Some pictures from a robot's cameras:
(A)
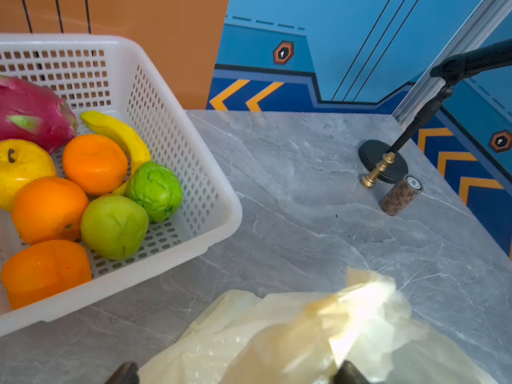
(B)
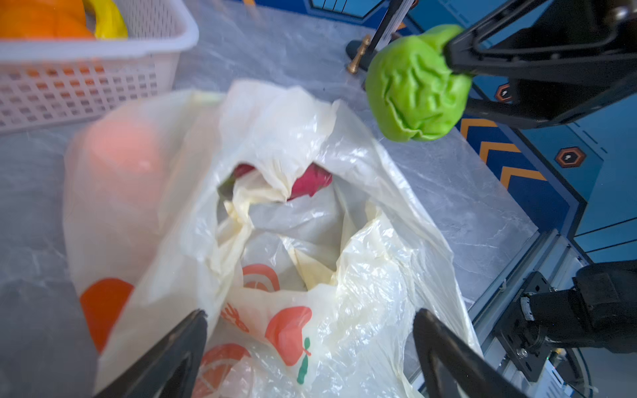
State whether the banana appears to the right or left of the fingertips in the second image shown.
left

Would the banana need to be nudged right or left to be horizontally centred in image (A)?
right

